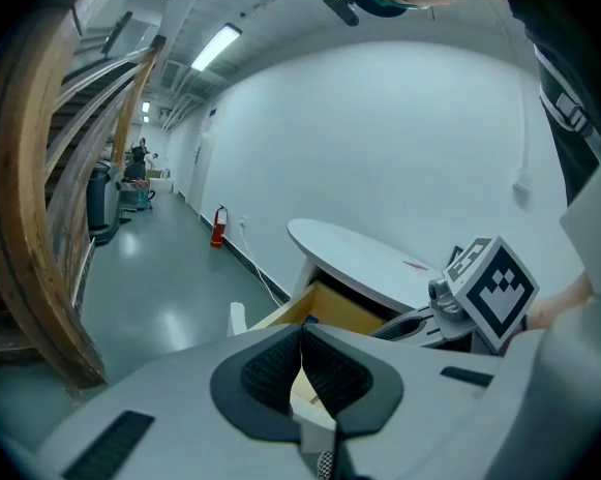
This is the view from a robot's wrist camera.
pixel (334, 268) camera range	250 mm
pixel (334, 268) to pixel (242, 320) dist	158 mm
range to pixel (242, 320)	169 mm
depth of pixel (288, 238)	1181 mm
